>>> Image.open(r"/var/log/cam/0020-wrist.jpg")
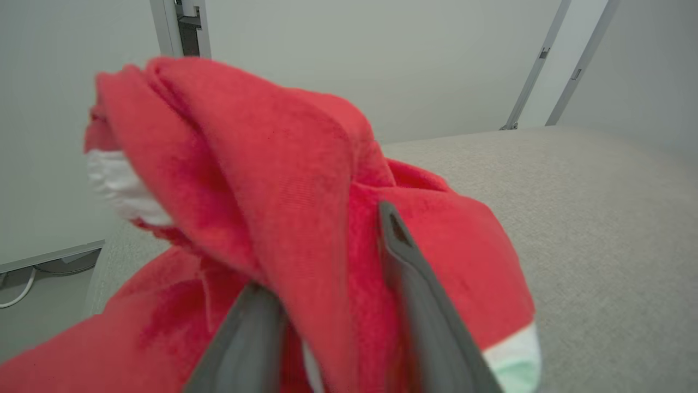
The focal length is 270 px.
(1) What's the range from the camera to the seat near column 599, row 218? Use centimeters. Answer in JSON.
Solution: {"answer_cm": 28.8}
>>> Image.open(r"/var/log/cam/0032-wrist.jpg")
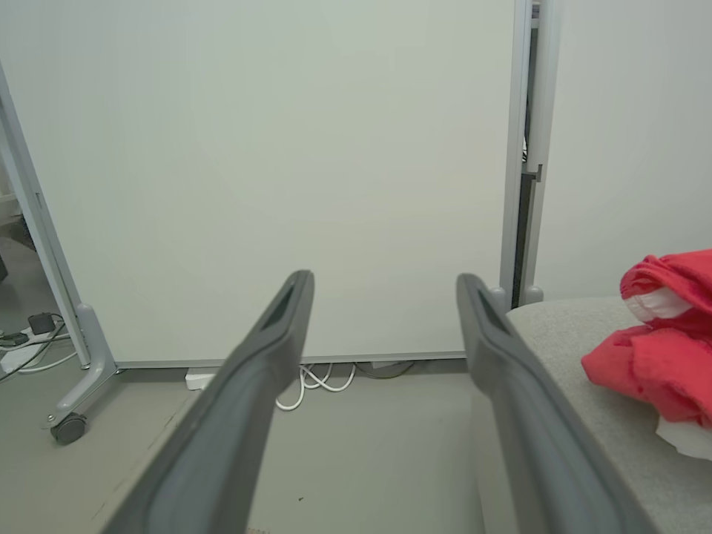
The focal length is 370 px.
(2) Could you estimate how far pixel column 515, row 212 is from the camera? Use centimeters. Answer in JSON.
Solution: {"answer_cm": 71.0}
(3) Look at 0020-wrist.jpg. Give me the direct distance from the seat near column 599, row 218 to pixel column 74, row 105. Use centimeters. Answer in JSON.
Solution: {"answer_cm": 74.1}
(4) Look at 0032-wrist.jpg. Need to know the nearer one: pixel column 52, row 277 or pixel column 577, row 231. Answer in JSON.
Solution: {"answer": "pixel column 577, row 231"}
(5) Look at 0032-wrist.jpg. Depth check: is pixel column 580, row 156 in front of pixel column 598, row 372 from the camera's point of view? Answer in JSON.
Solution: {"answer": false}
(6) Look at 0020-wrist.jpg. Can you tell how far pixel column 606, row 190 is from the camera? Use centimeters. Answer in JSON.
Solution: {"answer_cm": 34.5}
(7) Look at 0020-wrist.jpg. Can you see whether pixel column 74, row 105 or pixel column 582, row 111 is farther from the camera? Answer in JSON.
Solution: {"answer": "pixel column 582, row 111"}
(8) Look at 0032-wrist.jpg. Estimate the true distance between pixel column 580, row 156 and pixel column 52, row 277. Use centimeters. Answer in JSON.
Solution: {"answer_cm": 131.3}
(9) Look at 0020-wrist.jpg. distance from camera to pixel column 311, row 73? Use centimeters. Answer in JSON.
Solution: {"answer_cm": 56.6}
